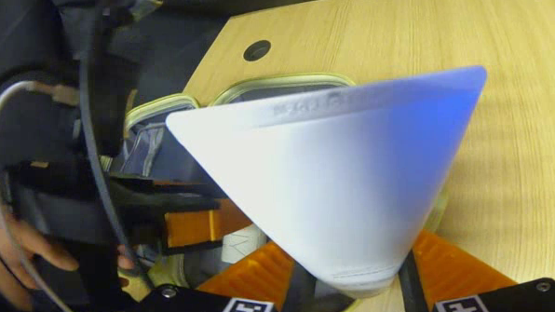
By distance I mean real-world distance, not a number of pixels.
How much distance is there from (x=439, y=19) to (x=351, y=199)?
1.399 ft

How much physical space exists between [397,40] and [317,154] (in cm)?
39.5

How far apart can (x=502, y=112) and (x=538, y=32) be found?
17.3cm

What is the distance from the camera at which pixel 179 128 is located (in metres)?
0.068

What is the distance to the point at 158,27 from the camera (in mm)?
588

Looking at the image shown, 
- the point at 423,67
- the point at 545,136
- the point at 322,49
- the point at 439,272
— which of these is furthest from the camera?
the point at 322,49

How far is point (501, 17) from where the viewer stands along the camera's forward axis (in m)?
0.297

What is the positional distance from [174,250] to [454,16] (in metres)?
0.468

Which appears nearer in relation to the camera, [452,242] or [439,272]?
[439,272]

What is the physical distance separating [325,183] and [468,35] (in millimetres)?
401

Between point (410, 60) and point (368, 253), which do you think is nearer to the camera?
point (368, 253)

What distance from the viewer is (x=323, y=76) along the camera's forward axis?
1.021 feet

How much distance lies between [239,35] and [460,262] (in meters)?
0.572

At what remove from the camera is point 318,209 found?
73 millimetres

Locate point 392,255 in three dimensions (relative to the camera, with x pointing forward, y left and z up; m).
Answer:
(0.097, -0.038, -0.043)

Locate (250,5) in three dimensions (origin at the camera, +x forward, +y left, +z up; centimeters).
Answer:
(51.8, 6.7, 32.7)

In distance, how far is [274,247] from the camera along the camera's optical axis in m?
0.134

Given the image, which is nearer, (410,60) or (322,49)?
(410,60)

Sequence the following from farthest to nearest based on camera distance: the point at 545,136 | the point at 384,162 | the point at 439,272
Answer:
the point at 545,136
the point at 439,272
the point at 384,162

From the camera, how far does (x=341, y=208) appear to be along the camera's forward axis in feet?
0.237

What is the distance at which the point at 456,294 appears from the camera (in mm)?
75

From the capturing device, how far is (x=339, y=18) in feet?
1.447

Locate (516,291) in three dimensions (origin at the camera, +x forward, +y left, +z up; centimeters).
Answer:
(6.1, -6.5, -5.3)
